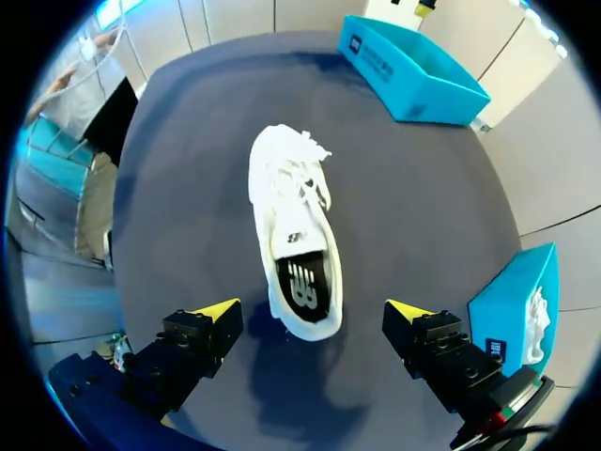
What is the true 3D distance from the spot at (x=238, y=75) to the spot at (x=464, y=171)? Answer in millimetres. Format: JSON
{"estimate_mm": 599}
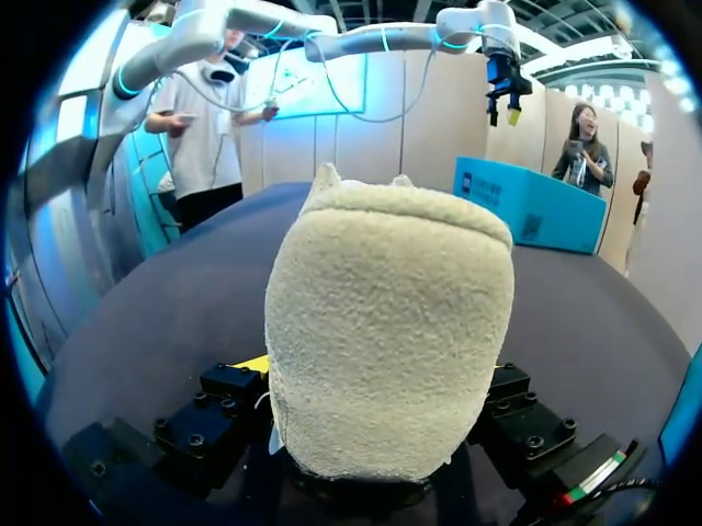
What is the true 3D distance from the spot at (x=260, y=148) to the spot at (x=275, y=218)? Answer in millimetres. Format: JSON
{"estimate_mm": 1683}
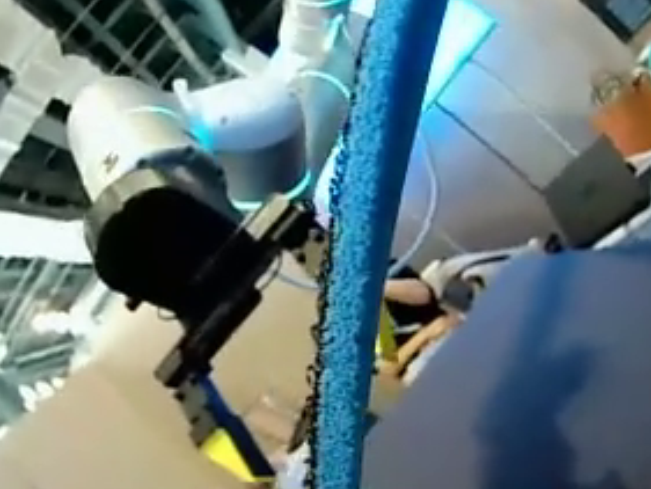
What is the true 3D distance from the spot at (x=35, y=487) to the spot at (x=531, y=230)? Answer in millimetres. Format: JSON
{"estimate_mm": 2684}
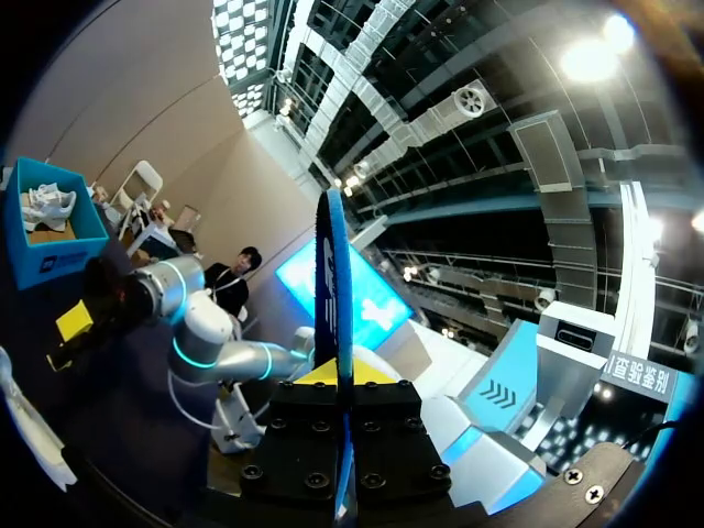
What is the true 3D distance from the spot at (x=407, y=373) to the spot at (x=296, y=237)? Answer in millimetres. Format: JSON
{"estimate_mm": 2015}
